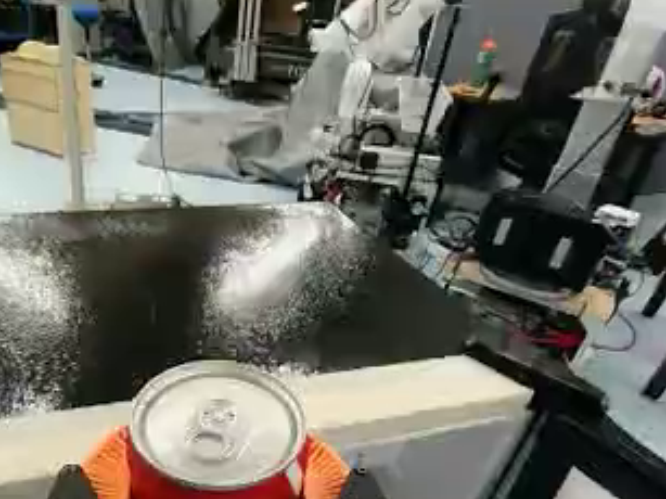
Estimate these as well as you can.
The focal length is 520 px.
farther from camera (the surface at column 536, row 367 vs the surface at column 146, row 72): The surface at column 146, row 72.
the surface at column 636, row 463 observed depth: 35 cm.
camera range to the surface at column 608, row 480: 36 cm.
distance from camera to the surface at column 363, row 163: 251 cm.
